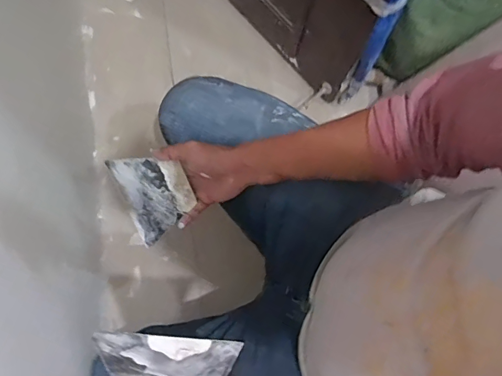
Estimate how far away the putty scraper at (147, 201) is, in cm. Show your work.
Edge pixels: (110, 160), (151, 245)
Physical size ≈ 14.0 cm
Apparent size = √((151 - 110)² + (245 - 160)²) = 94 px
Focal length ≈ 420 px
Distance = focal length × physical size / apparent size = 420 × 14.0 / 94 = 62.6 cm
